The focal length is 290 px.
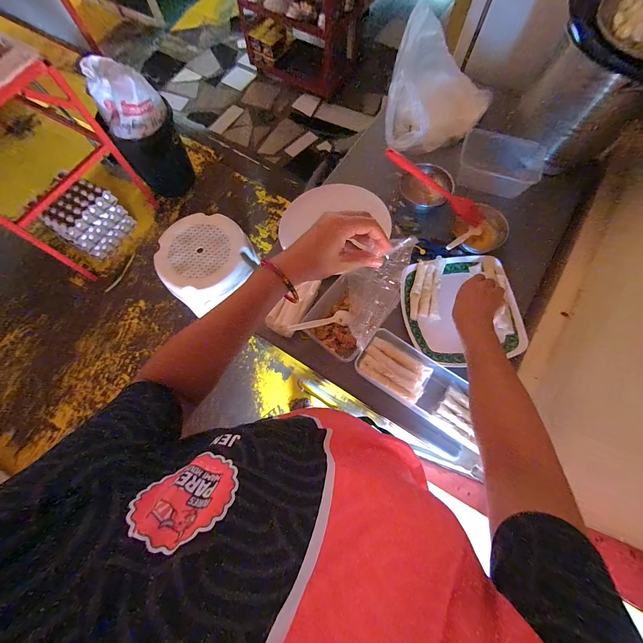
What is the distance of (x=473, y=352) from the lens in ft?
1.409

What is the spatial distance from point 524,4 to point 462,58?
6.72 inches

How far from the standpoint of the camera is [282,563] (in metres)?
0.175

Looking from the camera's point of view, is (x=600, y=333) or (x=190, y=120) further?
(x=190, y=120)

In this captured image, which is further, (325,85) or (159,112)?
(325,85)

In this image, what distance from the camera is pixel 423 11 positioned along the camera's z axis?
0.547 m

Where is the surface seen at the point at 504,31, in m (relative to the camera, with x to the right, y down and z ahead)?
(0.490, -0.773, 0.778)

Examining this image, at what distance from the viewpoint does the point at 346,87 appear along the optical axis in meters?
1.952

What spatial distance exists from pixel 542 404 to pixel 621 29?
636 mm

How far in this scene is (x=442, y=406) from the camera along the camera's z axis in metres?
0.522

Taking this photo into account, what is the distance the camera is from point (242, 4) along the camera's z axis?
1.743m

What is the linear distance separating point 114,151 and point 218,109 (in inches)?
41.80

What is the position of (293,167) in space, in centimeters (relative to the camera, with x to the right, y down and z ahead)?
(-17.6, -96.8, 183.5)

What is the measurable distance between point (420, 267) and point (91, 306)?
1788 mm

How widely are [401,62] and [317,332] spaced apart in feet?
1.894

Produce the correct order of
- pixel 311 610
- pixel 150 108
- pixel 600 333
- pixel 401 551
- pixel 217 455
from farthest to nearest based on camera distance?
pixel 150 108, pixel 600 333, pixel 217 455, pixel 401 551, pixel 311 610

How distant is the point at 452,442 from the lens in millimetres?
514

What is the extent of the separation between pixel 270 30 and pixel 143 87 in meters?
1.184

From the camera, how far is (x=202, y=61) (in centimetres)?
208.7

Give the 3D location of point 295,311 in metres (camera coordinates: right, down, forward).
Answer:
(-0.050, -0.019, 0.560)

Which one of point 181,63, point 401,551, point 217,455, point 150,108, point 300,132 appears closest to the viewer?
point 401,551

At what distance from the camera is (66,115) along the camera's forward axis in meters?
1.444

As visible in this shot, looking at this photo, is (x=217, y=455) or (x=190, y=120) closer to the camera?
(x=217, y=455)
